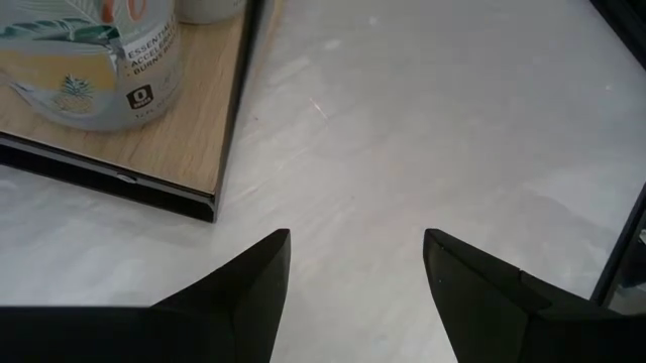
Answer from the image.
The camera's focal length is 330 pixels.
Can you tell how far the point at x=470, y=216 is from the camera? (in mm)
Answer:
~234 mm
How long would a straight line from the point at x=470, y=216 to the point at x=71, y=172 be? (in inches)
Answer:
~9.3 in
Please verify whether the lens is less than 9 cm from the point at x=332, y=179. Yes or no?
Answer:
no
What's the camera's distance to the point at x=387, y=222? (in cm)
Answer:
~20.8 cm
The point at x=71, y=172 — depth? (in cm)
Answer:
~14.0 cm
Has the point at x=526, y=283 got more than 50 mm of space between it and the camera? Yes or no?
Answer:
yes
